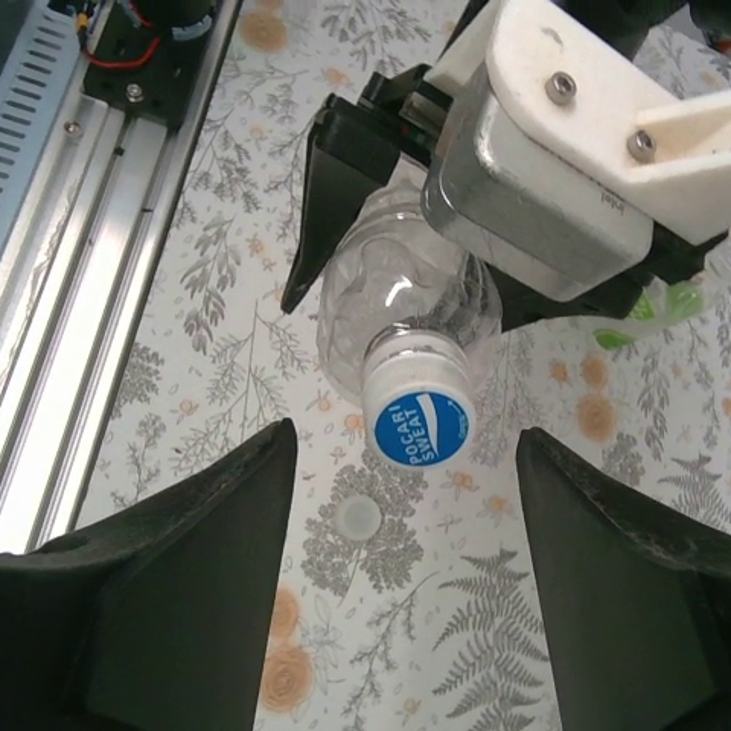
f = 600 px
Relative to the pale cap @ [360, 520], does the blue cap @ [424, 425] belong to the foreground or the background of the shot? the foreground
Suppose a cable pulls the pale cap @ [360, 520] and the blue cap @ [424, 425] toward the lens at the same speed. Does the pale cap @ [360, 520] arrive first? no
